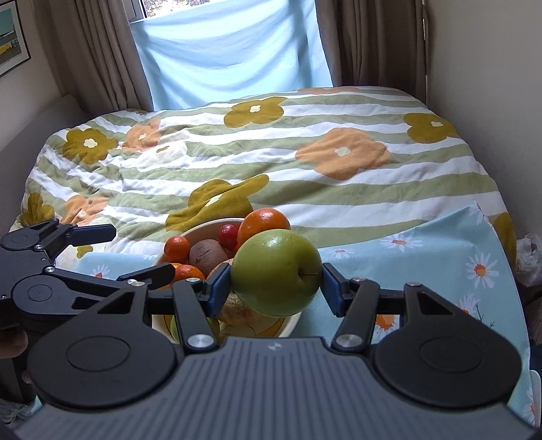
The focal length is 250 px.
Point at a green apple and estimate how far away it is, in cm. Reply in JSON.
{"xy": [277, 266], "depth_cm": 11.6}
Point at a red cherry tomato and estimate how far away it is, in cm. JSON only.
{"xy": [228, 231], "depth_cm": 31.6}
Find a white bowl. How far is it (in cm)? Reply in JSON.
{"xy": [207, 229], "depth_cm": 33.4}
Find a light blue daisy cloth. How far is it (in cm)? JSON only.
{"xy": [454, 254], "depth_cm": 26.9}
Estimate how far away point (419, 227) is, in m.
0.332
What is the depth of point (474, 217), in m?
0.280
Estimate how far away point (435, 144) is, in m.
0.683
